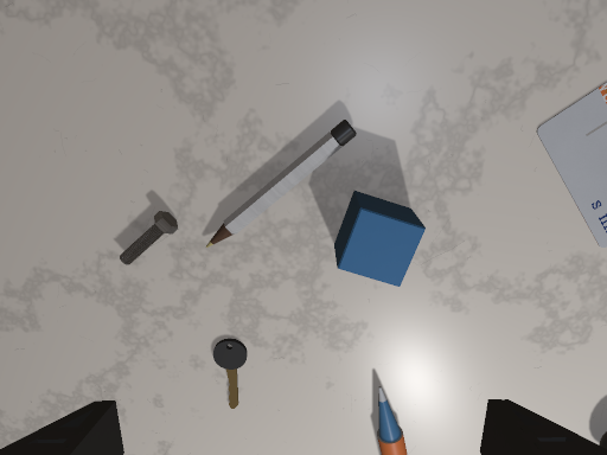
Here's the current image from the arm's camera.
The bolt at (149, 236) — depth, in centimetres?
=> 24.6 centimetres.
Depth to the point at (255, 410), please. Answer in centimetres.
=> 29.9 centimetres.
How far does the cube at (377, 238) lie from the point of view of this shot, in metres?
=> 0.218 metres.
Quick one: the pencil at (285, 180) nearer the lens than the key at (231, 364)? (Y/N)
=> Y.
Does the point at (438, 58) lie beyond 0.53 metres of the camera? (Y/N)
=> N.
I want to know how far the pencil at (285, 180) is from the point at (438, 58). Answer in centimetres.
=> 10.0 centimetres.
